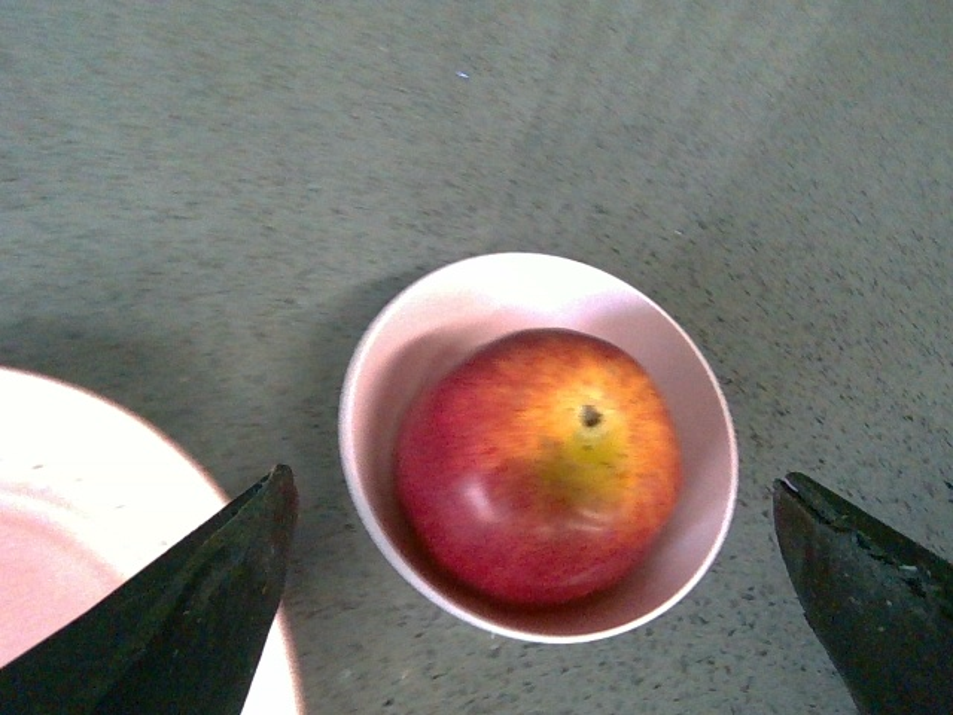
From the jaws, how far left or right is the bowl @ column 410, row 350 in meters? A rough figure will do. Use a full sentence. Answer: Compared with the fingertips, the bowl @ column 410, row 350 sits off to the side by 0.03 metres to the left.
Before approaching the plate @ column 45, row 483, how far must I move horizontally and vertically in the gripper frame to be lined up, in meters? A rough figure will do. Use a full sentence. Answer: Move the gripper 0.13 metres to the left and 0.05 metres down.
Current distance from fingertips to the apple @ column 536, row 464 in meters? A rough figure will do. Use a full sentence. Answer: From the fingertips, the distance to the apple @ column 536, row 464 comes to 0.04 metres.
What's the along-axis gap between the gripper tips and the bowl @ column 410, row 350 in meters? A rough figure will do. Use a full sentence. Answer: Along the gripper's pointing direction, the bowl @ column 410, row 350 lies ahead of the fingertips by 0.09 metres.
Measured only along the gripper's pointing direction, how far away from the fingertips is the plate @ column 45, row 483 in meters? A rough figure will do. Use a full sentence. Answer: The approach depth from the fingertips to the plate @ column 45, row 483 is about 0.05 metres.
